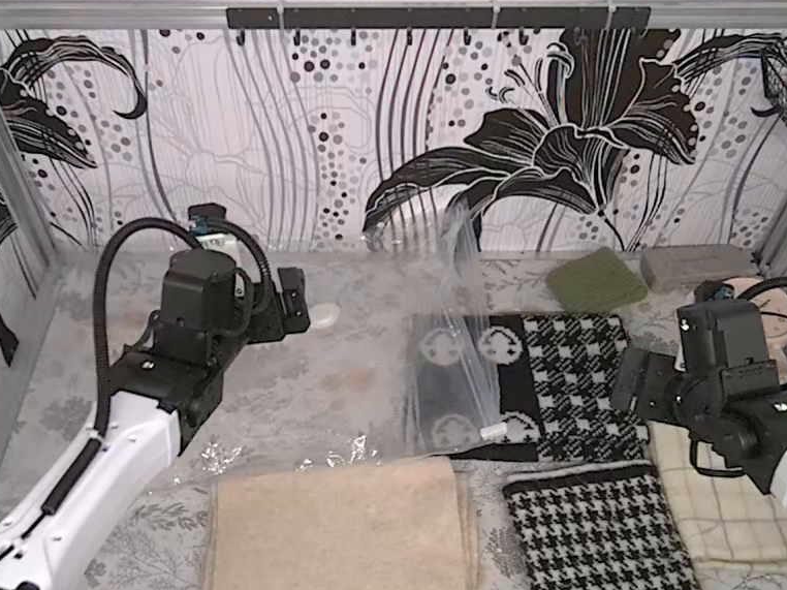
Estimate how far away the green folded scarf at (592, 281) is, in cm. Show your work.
Actual span ≈ 14.5 cm
Edge pixels: (546, 289), (638, 273)
Apparent span = sqrt((638 - 546)^2 + (289 - 273)^2) = 93 px
Focal length ≈ 750 px
Distance = focal length * actual span / apparent span = 750 * 14.5 / 93 = 116.9 cm
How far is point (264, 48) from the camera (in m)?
0.998
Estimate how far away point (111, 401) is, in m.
0.572
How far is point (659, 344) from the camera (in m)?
1.123
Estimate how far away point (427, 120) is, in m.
1.085
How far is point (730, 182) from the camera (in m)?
1.176
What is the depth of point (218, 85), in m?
1.040
